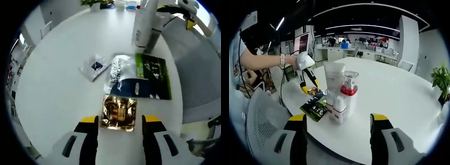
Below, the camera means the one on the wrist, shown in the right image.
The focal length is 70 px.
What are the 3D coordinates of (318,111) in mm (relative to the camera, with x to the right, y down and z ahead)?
(-79, 112, 259)

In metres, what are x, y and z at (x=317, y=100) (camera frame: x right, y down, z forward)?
(-0.096, 0.082, 0.309)

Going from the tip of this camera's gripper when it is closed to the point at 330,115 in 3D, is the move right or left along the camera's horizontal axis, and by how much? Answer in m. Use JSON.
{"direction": "left", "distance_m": 0.038}

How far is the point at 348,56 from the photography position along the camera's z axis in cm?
265.6

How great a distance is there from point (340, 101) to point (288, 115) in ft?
0.790

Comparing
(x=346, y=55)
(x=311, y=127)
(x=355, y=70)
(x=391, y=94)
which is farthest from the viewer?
(x=346, y=55)

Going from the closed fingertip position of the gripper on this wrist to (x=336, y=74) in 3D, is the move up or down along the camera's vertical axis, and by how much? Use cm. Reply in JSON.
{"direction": "up", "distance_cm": 7.6}

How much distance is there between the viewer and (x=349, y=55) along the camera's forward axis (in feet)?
8.425

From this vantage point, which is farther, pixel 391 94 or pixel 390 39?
pixel 390 39

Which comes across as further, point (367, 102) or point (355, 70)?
point (355, 70)

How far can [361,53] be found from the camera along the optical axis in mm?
2383

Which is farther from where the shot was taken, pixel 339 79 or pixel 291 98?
pixel 291 98

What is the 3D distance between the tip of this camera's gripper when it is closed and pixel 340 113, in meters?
0.054

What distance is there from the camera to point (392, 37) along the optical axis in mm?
3492

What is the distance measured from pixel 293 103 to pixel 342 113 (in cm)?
25.2

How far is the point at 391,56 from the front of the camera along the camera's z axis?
204.8cm

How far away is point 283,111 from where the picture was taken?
0.712ft

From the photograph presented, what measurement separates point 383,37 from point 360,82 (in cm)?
573.6

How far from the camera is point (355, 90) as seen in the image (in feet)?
0.575

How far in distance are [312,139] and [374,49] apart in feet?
14.391

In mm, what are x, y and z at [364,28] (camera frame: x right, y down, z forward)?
(1913, -4029, 3960)

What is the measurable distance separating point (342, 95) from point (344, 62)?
0.721m

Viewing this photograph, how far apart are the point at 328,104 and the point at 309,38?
58.2 centimetres

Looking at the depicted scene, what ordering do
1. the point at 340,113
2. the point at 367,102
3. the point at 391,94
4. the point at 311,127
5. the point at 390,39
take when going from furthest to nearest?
the point at 390,39 > the point at 391,94 > the point at 367,102 > the point at 311,127 > the point at 340,113

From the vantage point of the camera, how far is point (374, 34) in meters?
4.075

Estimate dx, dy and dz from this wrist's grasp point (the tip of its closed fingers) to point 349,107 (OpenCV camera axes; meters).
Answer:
(0.017, 0.013, 0.063)

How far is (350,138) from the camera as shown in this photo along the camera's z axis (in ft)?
0.556
